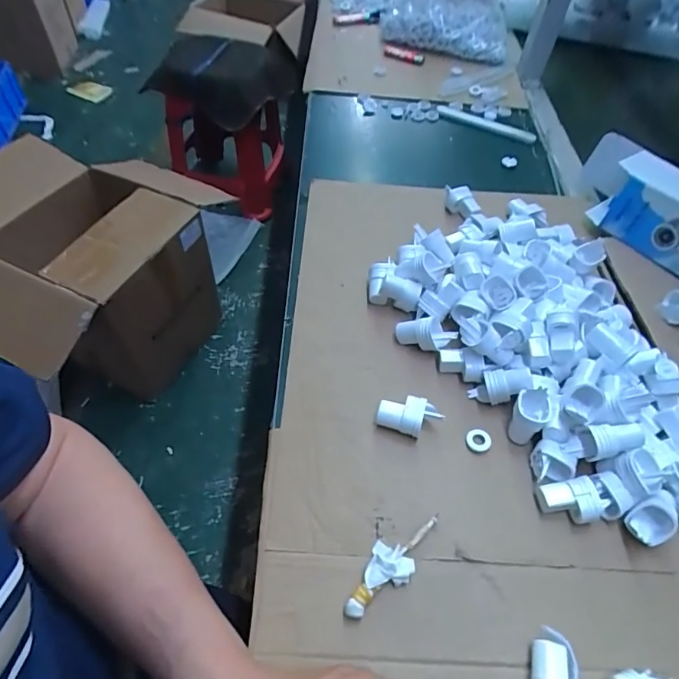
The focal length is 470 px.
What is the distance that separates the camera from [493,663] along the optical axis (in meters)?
0.348

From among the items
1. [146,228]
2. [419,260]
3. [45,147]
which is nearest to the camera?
[419,260]

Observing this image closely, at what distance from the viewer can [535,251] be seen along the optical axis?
21.60 inches

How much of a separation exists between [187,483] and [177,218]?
0.640m

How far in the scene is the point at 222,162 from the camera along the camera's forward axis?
6.123 feet

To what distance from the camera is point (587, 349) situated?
47.0cm

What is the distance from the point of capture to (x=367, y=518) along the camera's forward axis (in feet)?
1.319

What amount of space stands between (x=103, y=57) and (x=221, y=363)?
5.910 ft

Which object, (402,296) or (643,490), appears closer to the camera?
(643,490)

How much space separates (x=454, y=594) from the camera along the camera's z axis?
1.226ft

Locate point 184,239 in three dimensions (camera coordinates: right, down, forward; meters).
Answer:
(-0.357, -0.230, 1.073)

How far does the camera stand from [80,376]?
48.91 inches

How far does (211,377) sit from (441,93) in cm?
89.9

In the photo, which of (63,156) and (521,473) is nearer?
(521,473)

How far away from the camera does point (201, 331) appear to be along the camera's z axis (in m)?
1.322

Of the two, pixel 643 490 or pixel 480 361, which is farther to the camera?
pixel 480 361

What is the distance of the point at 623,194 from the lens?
58.6cm

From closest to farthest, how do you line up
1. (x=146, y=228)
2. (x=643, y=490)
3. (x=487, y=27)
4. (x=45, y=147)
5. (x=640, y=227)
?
(x=643, y=490)
(x=640, y=227)
(x=487, y=27)
(x=146, y=228)
(x=45, y=147)

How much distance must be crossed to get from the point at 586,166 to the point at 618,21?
0.661 m

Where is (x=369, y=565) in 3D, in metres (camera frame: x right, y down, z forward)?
(0.024, 0.180, 0.370)

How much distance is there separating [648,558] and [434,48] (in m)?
0.934

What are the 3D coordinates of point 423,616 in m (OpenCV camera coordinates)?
(0.066, 0.217, 0.365)

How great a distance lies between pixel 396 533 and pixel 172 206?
99.4cm
